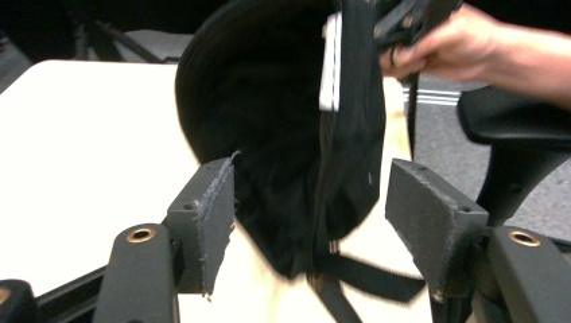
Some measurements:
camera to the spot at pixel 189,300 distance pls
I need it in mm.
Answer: About 263mm.
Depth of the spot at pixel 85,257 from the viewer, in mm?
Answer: 292mm, roughly.
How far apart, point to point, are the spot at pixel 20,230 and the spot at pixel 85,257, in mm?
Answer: About 91mm.
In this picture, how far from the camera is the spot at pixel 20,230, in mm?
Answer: It's 314mm away.
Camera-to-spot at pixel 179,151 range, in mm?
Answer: Depth: 371mm.
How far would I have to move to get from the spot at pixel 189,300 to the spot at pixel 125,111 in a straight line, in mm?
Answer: Just about 292mm.
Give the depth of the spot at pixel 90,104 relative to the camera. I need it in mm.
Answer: Roughly 434mm from the viewpoint.
